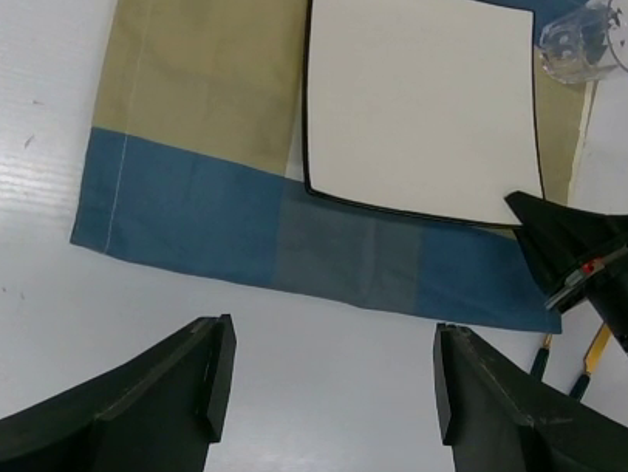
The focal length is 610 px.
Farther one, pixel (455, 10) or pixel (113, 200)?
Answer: pixel (455, 10)
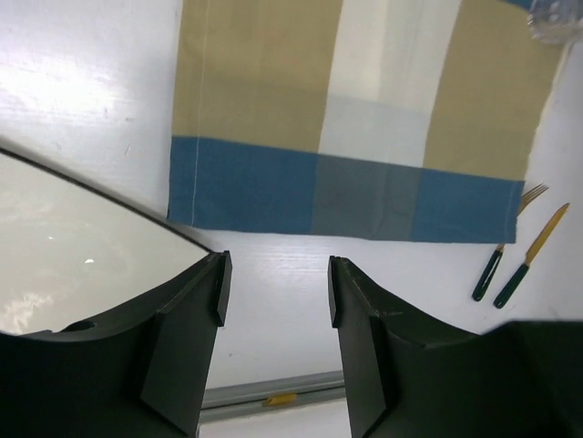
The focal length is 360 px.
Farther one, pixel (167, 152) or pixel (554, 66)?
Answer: pixel (554, 66)
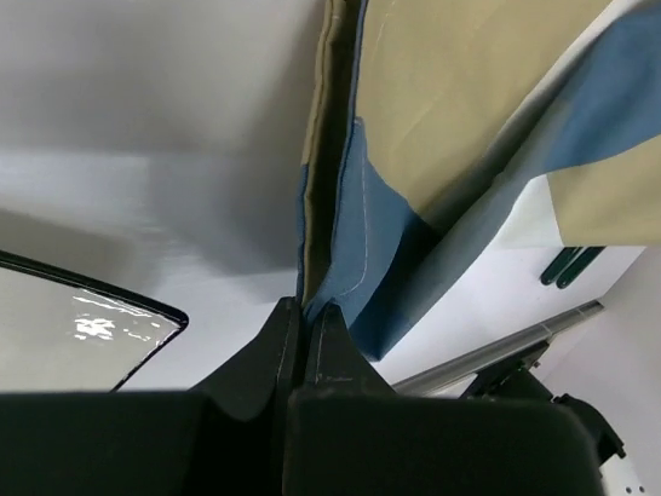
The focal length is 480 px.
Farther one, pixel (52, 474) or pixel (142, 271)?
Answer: pixel (142, 271)
